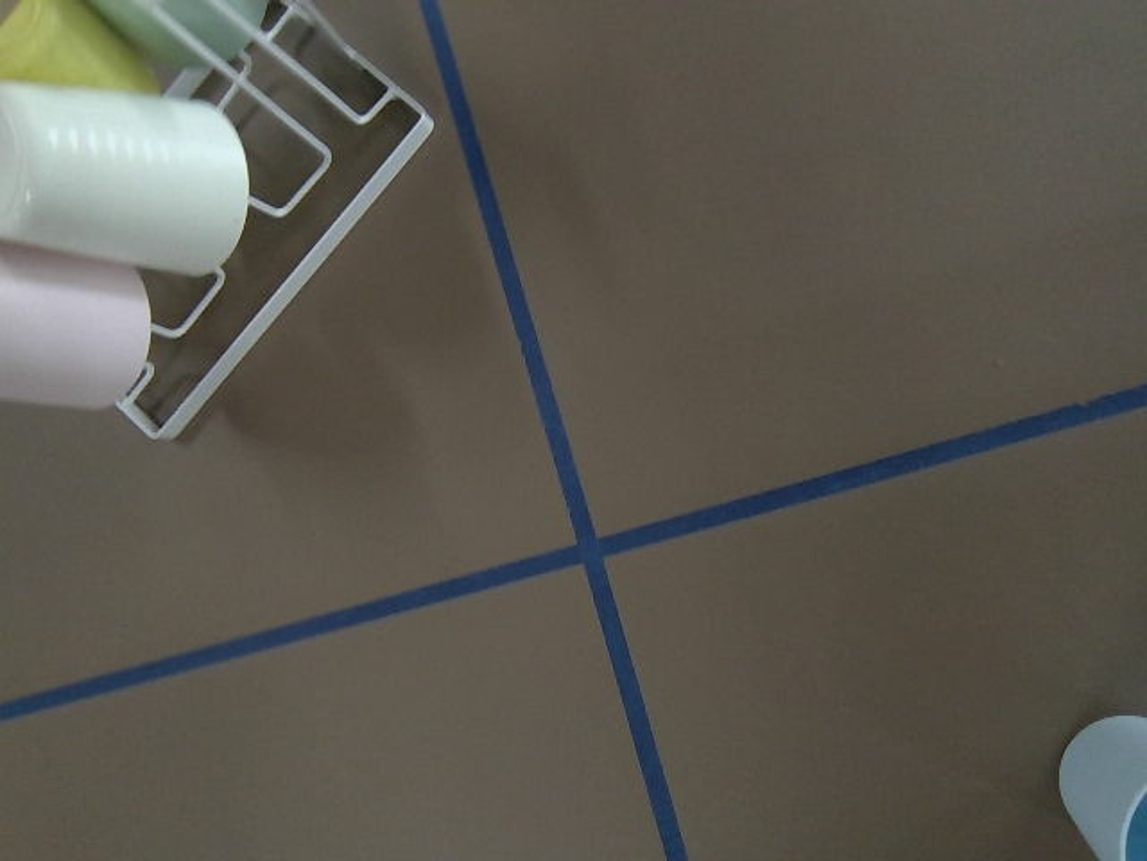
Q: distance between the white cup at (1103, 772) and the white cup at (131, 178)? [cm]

Around 44.9cm, point to point.

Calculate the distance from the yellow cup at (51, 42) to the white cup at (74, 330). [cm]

Straight line: 10.9cm.

